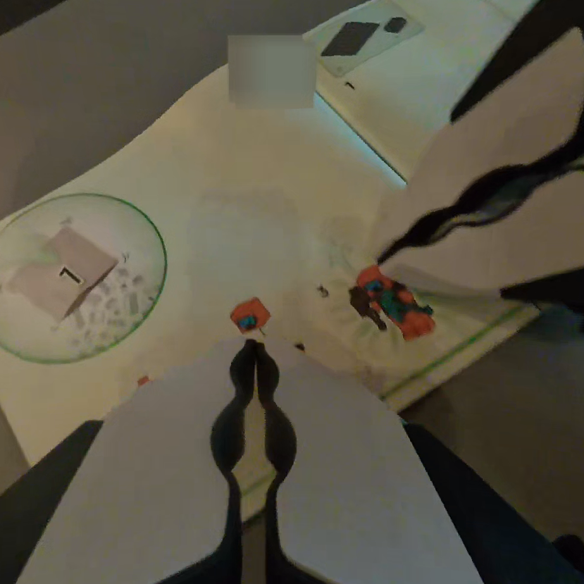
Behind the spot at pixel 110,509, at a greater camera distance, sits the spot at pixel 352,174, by 171mm.
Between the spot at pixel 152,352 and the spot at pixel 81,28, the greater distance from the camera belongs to the spot at pixel 81,28.
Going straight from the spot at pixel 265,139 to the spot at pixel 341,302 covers 91mm.
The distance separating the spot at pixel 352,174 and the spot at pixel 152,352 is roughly 119mm.
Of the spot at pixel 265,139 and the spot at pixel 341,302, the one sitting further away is the spot at pixel 265,139.
